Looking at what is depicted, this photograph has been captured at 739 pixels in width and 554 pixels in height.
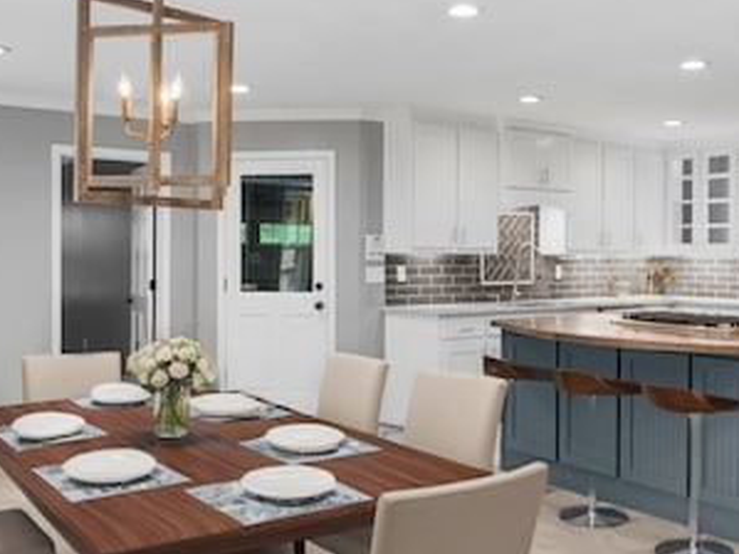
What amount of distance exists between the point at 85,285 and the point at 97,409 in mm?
3394

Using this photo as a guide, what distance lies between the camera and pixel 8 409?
11.1ft

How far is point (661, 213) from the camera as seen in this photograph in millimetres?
8230

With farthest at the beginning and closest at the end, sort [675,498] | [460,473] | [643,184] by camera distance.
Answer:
[643,184] → [675,498] → [460,473]

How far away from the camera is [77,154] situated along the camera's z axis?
97.2 inches

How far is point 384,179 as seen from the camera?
661 cm

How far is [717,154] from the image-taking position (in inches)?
311

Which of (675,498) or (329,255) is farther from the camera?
(329,255)

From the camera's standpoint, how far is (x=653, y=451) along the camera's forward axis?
171 inches

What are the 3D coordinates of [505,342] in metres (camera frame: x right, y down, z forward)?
(0.79, 0.38, 5.22)

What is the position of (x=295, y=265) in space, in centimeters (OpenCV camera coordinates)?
(-53, -8, 660)

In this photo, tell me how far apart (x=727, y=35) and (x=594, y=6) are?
0.88 meters

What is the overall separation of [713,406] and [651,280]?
4.83 metres

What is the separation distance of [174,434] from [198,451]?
18 centimetres

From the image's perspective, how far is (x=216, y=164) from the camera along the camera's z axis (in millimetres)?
2547

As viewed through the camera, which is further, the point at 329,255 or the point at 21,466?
the point at 329,255

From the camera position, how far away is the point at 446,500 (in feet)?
5.75

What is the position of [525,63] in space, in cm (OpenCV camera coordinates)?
(86, -118, 493)

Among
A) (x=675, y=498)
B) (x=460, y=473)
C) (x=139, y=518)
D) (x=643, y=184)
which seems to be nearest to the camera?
(x=139, y=518)

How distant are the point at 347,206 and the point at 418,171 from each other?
0.59m

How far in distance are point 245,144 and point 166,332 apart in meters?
1.50

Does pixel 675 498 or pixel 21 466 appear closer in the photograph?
pixel 21 466

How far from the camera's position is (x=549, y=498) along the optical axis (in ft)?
15.6
